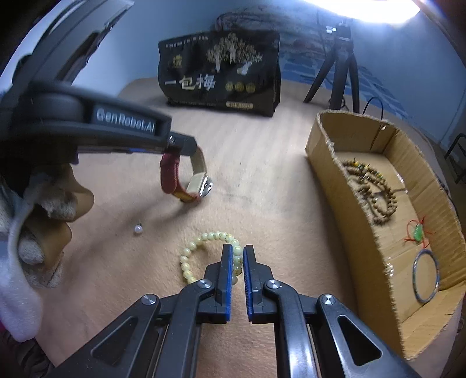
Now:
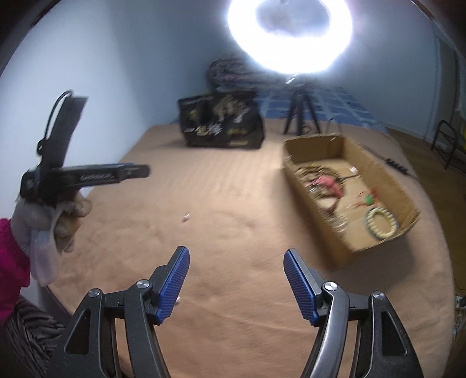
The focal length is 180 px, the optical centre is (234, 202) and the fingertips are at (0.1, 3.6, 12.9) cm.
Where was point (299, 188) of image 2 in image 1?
[346, 199]
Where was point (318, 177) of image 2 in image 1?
[365, 184]
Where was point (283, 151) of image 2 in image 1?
[319, 129]
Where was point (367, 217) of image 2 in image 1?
[414, 263]
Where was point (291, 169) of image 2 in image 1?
[336, 164]
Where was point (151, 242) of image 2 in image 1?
[83, 267]
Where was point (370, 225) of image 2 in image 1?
[416, 279]
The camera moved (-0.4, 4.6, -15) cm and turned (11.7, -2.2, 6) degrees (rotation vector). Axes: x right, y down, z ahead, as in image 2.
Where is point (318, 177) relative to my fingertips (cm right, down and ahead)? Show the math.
Match in image 1: (365, 184)
Lens distortion: too large to triangulate
Depth by eye ≈ 31.8 cm
Right of the camera ≈ 16.2 cm
Down from the camera ≈ -4.7 cm
Offset = (right, down, depth) - fingertips = (16.2, -4.7, 31.8) - (0.1, 3.6, 12.9) = (16.1, -8.3, 18.9) cm
Would closing now pinch that exact spot? no
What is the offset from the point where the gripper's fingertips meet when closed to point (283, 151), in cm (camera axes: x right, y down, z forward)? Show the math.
Match in image 1: (319, 129)
Lens distortion: too large to triangulate
Depth by eye ≈ 31.3 cm
Right of the camera ≈ 9.1 cm
Down from the camera ≈ -9.5 cm
Offset = (right, down, depth) - fingertips = (9.1, -9.5, 31.3) - (0.1, 3.6, 12.9) = (9.0, -13.1, 18.4) cm
Would closing now pinch that exact spot? no
